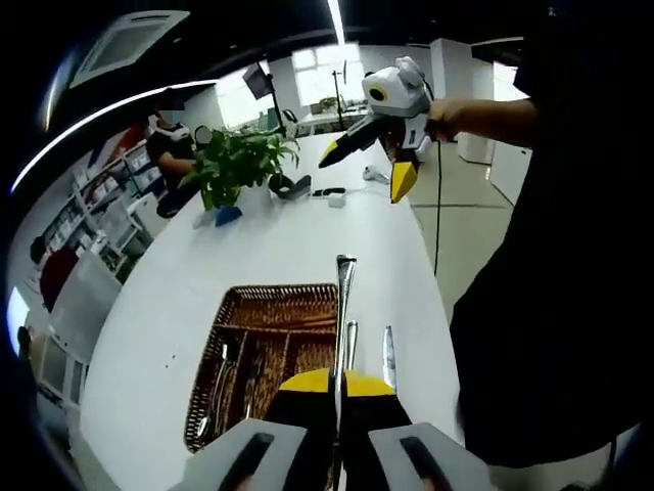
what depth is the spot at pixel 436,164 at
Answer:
Roughly 105 inches from the viewpoint.
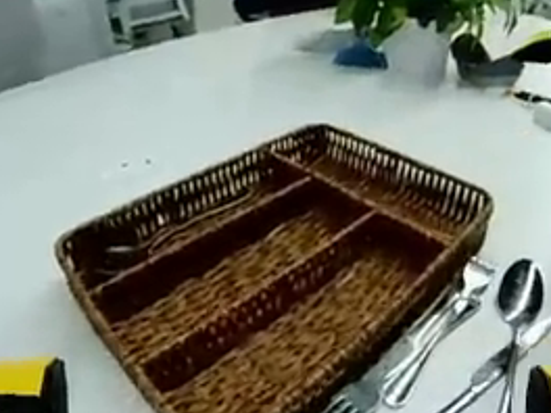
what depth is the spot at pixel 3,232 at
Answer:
Roughly 18 inches from the viewpoint.
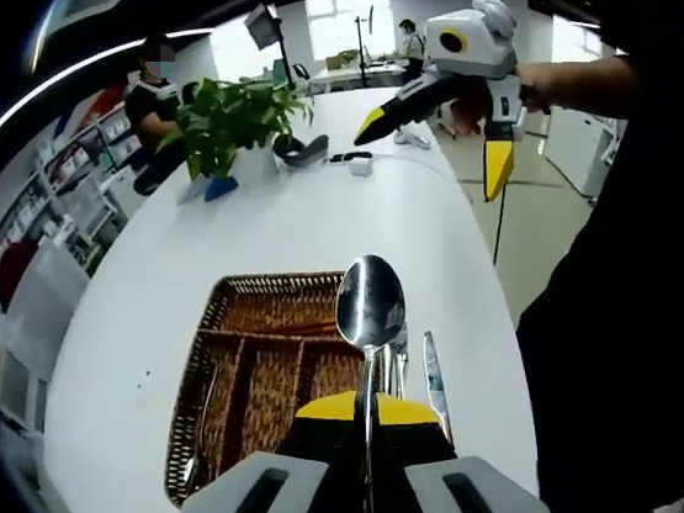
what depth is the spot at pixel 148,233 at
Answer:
Roughly 27 inches from the viewpoint.
